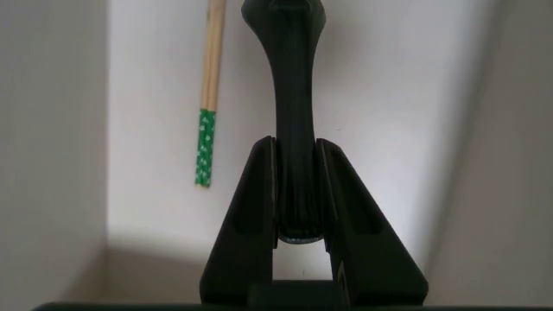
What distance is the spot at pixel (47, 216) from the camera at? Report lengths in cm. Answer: 22 cm.
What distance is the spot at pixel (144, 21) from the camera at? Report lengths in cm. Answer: 24 cm.
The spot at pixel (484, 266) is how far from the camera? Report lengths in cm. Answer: 20 cm.
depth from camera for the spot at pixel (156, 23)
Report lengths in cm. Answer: 25 cm.
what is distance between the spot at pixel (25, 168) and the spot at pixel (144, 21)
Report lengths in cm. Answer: 15 cm.
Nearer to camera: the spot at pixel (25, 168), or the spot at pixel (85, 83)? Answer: The spot at pixel (25, 168).
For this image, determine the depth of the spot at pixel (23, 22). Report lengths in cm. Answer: 18 cm.
